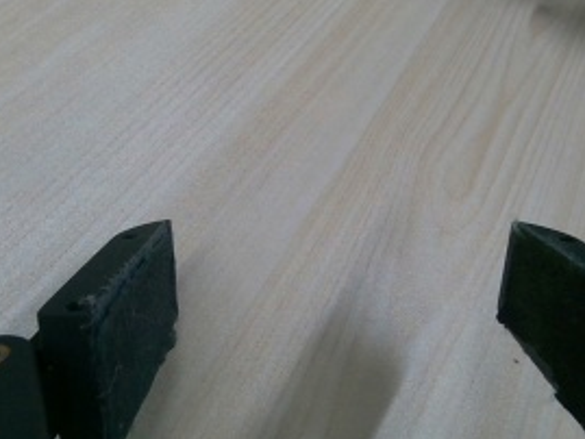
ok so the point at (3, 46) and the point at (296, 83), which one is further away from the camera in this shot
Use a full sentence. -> Ranking the point at (3, 46) and the point at (296, 83) by depth, the farther comes out as the point at (296, 83).
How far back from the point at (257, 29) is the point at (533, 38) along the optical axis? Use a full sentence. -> With the point at (257, 29) set to zero depth, the point at (533, 38) sits at 5.3cm.
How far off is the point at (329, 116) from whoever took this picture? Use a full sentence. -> Looking through the camera, the point at (329, 116) is about 14.9cm away.
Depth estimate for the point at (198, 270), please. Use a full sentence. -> The photo places the point at (198, 270) at a depth of 11.4cm.
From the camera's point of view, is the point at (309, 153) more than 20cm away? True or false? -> False
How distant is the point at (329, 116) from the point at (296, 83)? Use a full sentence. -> The point at (329, 116) lies at a distance from the point at (296, 83) of about 1.5cm.
